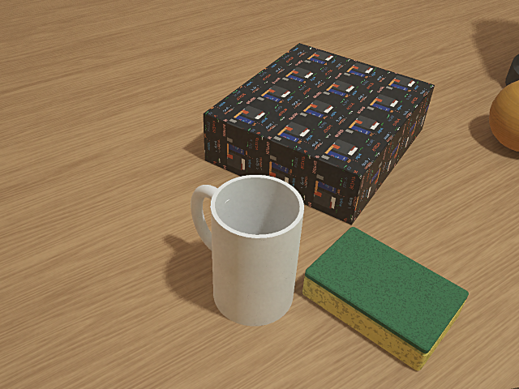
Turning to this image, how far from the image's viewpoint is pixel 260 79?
1.929ft

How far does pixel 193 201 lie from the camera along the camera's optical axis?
42.8cm

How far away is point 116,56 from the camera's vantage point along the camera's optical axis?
2.436 feet

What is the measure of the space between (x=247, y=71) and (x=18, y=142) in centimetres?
30.3

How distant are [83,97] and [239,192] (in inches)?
13.51

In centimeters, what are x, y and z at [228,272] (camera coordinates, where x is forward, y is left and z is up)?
(38.6, 2.2, -5.6)

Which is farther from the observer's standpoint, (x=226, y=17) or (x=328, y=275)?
(x=226, y=17)

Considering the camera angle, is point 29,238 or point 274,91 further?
point 274,91

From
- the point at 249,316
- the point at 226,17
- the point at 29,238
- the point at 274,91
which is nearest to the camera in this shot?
the point at 249,316

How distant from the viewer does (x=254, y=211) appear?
16.69 inches

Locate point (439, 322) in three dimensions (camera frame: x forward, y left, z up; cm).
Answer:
(39.2, -13.1, -9.4)

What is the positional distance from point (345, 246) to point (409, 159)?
0.190m

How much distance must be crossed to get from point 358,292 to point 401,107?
0.230 metres

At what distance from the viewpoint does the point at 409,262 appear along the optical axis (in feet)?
1.426

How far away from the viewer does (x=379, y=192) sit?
0.545 m

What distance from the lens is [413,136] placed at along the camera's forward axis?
60.4 cm

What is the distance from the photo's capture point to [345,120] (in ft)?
1.746
